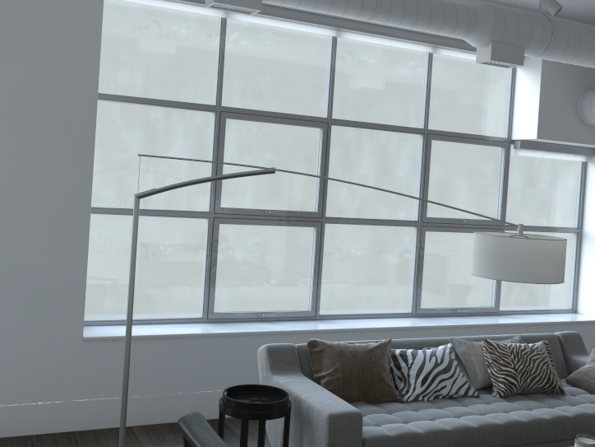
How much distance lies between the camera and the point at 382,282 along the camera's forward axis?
2446 centimetres

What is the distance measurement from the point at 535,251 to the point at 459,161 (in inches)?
940

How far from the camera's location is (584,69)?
6288mm

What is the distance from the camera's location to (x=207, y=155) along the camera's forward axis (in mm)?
20168

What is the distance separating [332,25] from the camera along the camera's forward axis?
5.49m

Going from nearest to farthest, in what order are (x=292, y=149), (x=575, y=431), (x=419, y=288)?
1. (x=575, y=431)
2. (x=419, y=288)
3. (x=292, y=149)

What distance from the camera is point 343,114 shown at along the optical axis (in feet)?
76.2

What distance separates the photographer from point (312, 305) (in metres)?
5.71

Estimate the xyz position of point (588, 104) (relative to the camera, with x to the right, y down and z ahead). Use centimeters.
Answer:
(250, -102, 615)

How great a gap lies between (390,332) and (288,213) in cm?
121

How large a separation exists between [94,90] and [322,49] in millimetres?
18041

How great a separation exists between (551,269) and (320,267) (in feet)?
8.61

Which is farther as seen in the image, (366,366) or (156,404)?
(156,404)

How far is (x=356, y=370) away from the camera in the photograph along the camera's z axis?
4288mm

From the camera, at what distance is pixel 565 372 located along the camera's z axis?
5181 mm

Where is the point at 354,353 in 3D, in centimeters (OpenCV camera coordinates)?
(34, 77, 436)

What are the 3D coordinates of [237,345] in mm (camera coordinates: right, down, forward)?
(-418, 844, 5125)

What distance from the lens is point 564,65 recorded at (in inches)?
244

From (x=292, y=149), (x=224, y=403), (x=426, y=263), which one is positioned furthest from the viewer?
(x=426, y=263)

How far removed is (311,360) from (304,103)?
19.1m

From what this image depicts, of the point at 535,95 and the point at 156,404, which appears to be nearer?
the point at 156,404

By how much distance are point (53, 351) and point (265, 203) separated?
17203 mm

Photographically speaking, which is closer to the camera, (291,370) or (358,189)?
(291,370)
